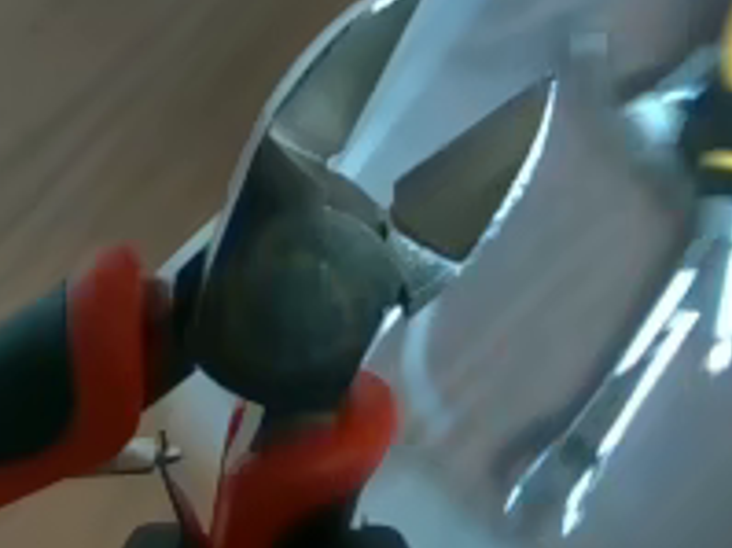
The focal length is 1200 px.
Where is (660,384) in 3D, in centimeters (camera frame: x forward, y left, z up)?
(34.9, -8.2, -3.1)

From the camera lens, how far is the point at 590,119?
1.188ft

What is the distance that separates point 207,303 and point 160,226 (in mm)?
323

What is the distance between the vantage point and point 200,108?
0.403 m

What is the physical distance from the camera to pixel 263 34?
399 mm

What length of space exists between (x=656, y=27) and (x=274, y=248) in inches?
11.74

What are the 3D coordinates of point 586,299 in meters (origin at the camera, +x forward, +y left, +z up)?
(0.358, -0.064, -0.007)

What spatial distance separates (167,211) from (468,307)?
0.357ft

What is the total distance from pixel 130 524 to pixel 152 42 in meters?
0.164

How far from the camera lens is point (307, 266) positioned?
0.085m

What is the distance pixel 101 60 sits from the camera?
1.369ft

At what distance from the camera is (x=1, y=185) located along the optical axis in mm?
424

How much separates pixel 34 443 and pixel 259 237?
0.82 inches

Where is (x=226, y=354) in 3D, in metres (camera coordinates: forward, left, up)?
(0.086, 0.010, -0.006)

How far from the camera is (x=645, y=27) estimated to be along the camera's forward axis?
0.360 m

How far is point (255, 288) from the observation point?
3.36 inches

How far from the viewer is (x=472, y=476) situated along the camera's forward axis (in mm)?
363
